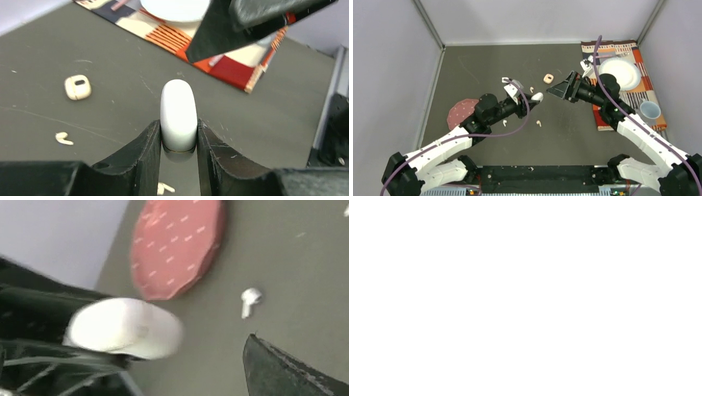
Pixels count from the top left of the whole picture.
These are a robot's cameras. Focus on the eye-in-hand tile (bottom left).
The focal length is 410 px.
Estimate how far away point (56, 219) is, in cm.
77.6
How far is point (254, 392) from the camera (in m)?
0.136
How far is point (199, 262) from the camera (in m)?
0.514
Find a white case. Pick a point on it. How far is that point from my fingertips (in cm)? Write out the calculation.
Where the fingertips would meet: at (123, 346), depth ≈ 14.9 cm
White case: at (125, 326), depth ≈ 18.3 cm
Ahead = object depth − fingertip depth = 18.3 − 14.9 = 3.4 cm
Right of the fingertips ≈ 0.0 cm
Down from the fingertips ≈ -0.4 cm
Straight-line distance = √(ahead² + right² + down²) = √(3.4² + 0.0² + (-0.4)²) = 3.4 cm
